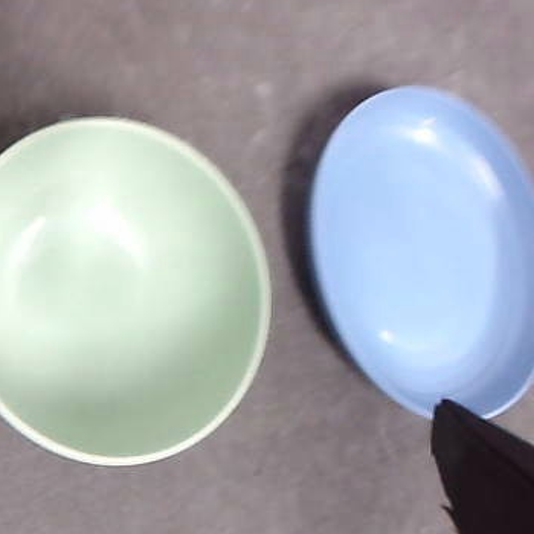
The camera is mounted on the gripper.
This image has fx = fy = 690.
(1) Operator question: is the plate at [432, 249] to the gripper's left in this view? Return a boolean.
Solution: false
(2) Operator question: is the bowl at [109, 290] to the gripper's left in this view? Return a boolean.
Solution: true
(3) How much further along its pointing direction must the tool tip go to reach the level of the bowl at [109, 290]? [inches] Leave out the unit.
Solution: 7.4
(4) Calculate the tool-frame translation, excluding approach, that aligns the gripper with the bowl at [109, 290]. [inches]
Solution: 1.3 to the left, then 2.2 down
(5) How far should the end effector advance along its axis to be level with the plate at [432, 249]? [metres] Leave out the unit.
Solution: 0.305
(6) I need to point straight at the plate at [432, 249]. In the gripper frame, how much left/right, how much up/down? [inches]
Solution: 6.2 to the right, then 3.0 down
